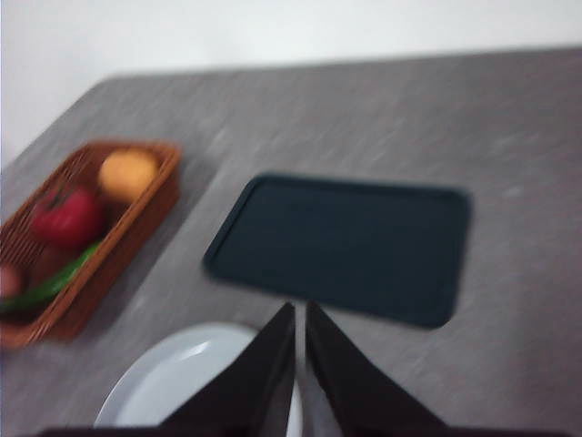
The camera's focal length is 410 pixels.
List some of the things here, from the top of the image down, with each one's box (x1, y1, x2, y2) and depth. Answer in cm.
brown basket: [0, 140, 180, 348], 42.1 cm
orange fruit: [98, 148, 158, 203], 51.4 cm
black tray: [204, 174, 470, 327], 40.3 cm
red tomato: [31, 188, 104, 249], 49.5 cm
green chili pepper: [0, 241, 100, 314], 45.8 cm
brown round vegetable: [0, 264, 23, 299], 48.5 cm
white plate: [95, 323, 302, 437], 38.4 cm

